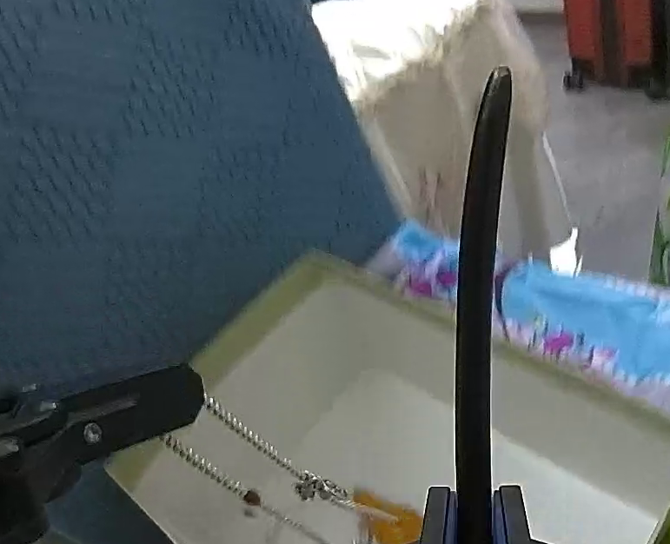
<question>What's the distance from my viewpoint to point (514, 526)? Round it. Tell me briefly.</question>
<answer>4 inches from the camera.</answer>
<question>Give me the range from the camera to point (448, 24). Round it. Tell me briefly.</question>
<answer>Looks like 22 inches.</answer>
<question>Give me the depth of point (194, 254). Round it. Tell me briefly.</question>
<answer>Maybe 13 inches.</answer>
